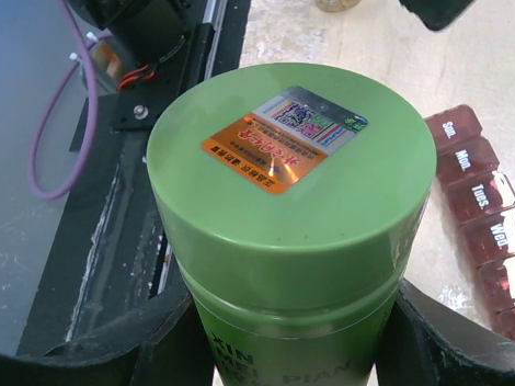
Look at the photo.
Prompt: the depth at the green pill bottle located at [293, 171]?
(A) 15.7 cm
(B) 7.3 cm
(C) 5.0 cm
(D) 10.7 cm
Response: B

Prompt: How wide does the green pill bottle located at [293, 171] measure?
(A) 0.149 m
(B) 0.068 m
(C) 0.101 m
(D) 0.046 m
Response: D

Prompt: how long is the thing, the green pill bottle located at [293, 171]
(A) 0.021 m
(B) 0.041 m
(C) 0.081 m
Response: C

